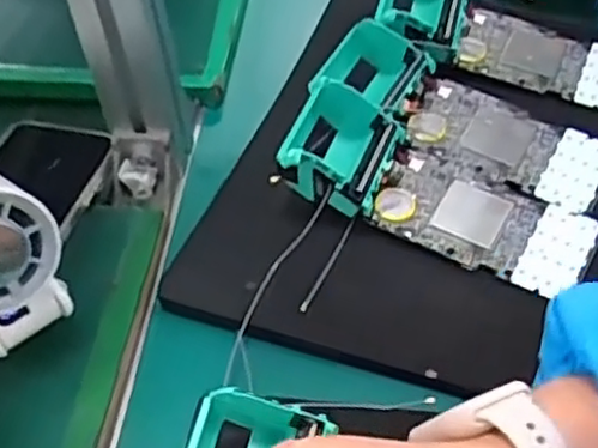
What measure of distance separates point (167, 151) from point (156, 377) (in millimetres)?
140

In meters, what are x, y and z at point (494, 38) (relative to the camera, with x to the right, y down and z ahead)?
(0.142, -0.131, 0.578)

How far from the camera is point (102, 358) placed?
1.449ft

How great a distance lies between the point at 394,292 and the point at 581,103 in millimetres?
216

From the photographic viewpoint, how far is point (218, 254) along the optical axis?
47.2 cm

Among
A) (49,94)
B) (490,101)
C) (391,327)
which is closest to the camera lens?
(391,327)

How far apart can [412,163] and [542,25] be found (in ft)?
0.62

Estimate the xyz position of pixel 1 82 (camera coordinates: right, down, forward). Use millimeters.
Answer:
(-207, -97, 590)

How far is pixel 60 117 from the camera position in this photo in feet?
2.00

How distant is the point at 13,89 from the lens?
59.4cm

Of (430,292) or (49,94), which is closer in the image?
(430,292)

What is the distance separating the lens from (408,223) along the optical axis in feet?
1.54

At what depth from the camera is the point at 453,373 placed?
405 millimetres

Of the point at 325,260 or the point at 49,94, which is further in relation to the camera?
the point at 49,94

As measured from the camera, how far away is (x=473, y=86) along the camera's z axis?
1.773 ft

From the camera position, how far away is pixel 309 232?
1.541 ft

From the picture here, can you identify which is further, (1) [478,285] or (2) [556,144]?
(2) [556,144]

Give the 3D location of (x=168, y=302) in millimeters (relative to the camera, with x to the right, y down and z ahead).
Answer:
(-73, 46, 452)

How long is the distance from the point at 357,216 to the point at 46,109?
272mm

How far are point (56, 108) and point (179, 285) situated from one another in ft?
0.72

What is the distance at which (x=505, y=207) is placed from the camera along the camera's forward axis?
1.537ft

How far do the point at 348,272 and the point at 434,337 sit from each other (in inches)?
2.47

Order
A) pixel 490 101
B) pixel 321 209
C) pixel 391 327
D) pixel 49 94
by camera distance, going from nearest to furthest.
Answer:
1. pixel 391 327
2. pixel 321 209
3. pixel 490 101
4. pixel 49 94
